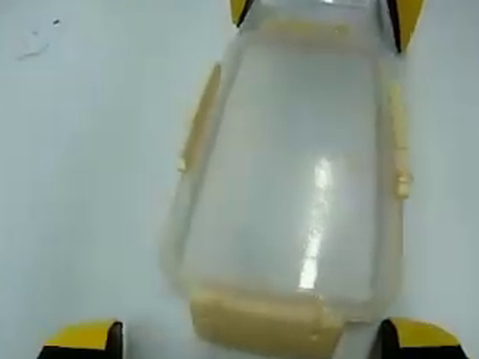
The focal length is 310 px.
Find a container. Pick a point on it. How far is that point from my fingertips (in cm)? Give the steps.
Where the fingertips would meet: pixel (259, 297), depth: about 12.4 cm
Container: pixel (281, 241), depth: about 14.3 cm
Ahead = object depth - fingertip depth = 14.3 - 12.4 = 1.9 cm
Right of the fingertips: about 1.0 cm
Down from the fingertips: about -2.1 cm
Distance = sqrt(ahead^2 + right^2 + down^2) = sqrt(1.9^2 + 1.0^2 + (-2.1)^2) = 3.0 cm
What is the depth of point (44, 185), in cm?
17.2
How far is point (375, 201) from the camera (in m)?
0.148
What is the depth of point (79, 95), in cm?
20.7
